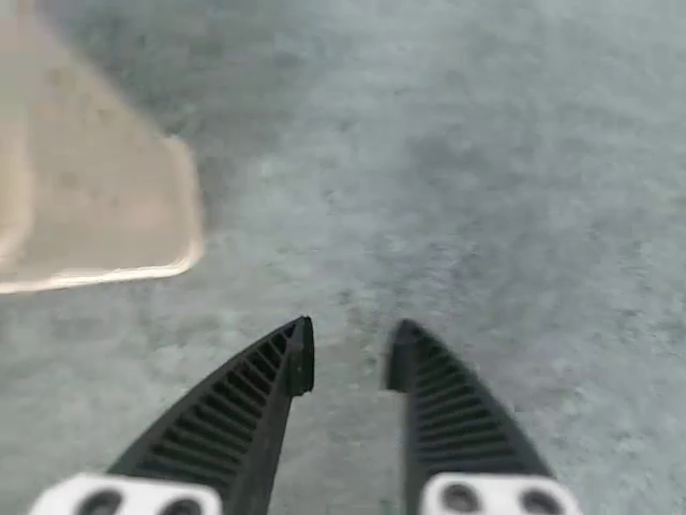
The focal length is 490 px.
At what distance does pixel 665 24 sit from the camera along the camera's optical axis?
276 mm

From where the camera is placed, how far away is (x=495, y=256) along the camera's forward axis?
26.3 centimetres

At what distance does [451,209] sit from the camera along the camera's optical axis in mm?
263

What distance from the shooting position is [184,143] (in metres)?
0.26

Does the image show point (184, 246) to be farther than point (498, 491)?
Yes

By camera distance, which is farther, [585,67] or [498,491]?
[585,67]

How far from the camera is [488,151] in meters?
0.27

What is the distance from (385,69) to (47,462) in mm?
271

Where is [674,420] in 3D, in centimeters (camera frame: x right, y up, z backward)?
(18.4, -9.1, -26.5)

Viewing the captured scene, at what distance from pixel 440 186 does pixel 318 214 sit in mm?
67

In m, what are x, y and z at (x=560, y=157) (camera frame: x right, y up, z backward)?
(0.121, 0.052, -0.267)

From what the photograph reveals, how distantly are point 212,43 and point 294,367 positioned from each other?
20.5 cm

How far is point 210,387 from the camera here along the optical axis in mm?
102

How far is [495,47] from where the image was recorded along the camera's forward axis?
0.27 metres

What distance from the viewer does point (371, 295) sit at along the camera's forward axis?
25.9 centimetres

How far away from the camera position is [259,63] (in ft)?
0.85

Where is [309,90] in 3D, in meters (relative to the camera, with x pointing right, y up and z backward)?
(-0.016, 0.087, -0.260)

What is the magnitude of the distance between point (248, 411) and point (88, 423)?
0.642ft

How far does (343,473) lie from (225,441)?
0.19 meters
